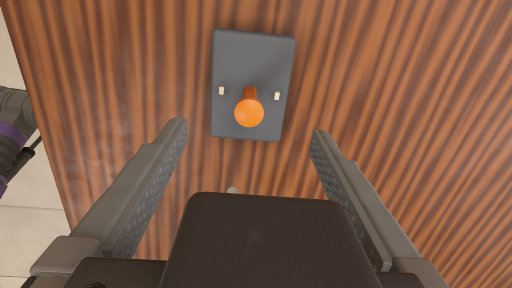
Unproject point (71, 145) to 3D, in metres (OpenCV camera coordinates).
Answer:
(-0.274, 0.002, 0.382)

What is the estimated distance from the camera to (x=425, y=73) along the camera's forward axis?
0.341m

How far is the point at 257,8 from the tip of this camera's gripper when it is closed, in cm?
20.4

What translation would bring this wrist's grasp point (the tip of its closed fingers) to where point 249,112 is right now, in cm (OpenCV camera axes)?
(-0.3, -2.6, 8.6)

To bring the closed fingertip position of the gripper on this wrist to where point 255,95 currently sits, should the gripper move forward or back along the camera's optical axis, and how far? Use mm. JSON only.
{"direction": "forward", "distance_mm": 117}

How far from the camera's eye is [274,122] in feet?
1.137

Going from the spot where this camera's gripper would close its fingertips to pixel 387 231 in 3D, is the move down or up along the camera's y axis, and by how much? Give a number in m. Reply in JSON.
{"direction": "down", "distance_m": 0.036}

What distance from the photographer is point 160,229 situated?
18.25 inches

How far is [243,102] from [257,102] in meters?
0.014

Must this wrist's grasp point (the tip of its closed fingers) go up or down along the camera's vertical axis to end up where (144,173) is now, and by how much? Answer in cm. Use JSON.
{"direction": "down", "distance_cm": 1.8}

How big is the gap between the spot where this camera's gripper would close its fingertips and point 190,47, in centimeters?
20.7

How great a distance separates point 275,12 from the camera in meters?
0.305

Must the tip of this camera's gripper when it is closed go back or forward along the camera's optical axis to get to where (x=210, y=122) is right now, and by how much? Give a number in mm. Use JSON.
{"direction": "forward", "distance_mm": 179}

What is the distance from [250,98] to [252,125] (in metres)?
0.028

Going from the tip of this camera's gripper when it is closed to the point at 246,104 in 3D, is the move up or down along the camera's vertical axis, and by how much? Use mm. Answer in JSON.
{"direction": "up", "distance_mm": 33}

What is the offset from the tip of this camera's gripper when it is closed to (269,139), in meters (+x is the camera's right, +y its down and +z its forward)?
(0.023, -0.001, 0.190)

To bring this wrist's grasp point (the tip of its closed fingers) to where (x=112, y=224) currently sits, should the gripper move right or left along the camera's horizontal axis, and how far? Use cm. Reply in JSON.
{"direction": "left", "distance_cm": 4.1}

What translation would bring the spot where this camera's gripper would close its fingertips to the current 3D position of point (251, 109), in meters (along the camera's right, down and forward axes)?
(-0.001, -0.029, 0.084)

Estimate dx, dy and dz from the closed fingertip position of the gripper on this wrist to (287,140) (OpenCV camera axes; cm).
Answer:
(5.1, 0.0, 21.6)

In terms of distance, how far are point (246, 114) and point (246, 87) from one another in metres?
0.065
